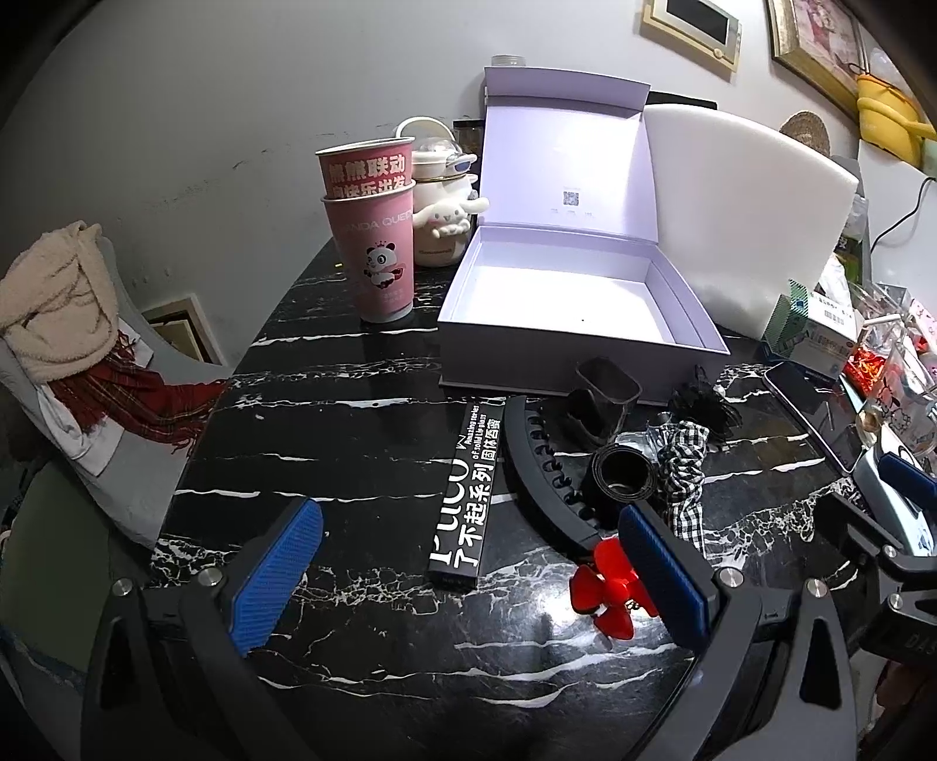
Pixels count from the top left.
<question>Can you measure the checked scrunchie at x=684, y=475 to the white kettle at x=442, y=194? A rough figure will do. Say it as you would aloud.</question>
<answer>fourteen inches</answer>
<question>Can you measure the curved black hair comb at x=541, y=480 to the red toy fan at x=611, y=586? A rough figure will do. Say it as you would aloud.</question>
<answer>three inches</answer>
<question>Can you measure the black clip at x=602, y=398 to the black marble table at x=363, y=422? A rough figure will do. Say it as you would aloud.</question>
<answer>seven inches</answer>
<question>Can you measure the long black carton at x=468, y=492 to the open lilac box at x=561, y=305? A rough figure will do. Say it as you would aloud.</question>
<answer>ten inches</answer>
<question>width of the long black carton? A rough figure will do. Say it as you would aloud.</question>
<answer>one inch</answer>
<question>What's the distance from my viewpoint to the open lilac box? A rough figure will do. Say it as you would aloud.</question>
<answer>fourteen inches</answer>
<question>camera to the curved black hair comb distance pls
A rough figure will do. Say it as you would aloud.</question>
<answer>eight inches</answer>
